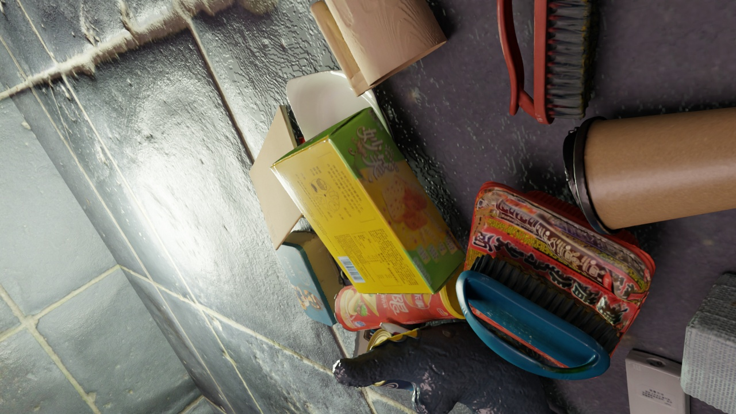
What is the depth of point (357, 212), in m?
0.59
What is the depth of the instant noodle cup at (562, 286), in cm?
51.3
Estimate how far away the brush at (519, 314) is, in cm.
46.0
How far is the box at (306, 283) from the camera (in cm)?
91.5
